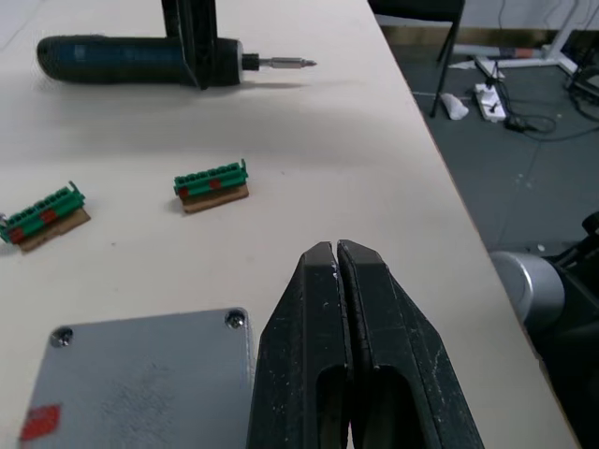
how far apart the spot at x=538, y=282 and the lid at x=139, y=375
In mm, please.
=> 343 mm.
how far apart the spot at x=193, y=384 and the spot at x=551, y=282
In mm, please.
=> 338 mm.
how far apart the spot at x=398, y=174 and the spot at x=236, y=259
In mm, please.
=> 126 mm.
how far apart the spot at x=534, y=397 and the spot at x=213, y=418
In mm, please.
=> 143 mm.
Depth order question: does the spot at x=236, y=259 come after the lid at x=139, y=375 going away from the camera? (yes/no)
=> Yes.
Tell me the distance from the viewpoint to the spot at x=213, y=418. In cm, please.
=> 11.1 cm.
